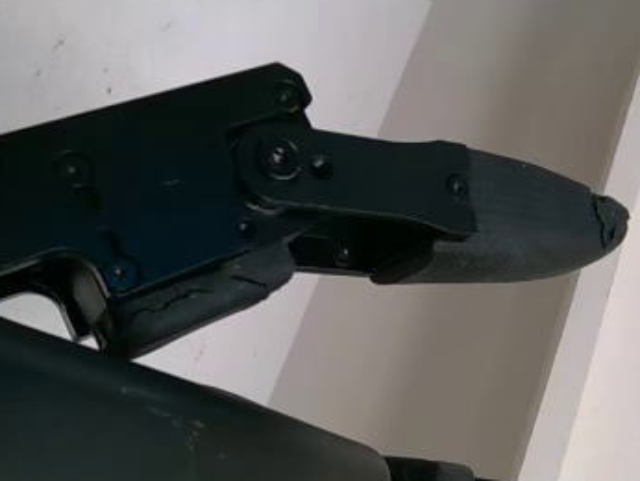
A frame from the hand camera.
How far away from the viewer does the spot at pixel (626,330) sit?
0.677 meters.
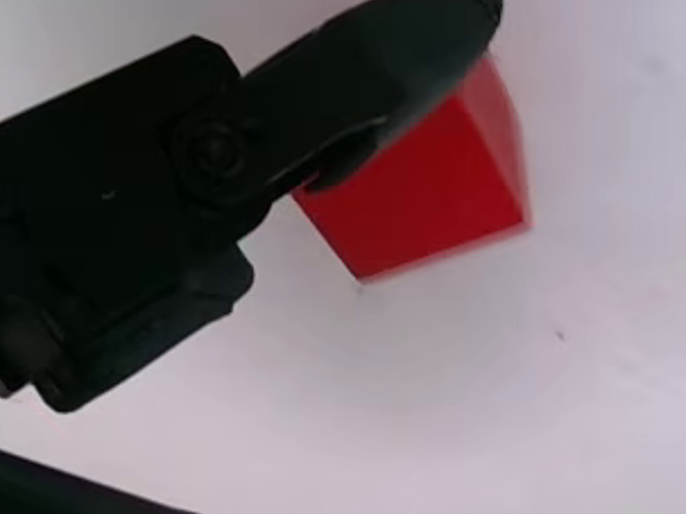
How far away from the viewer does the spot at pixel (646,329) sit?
0.310 meters.
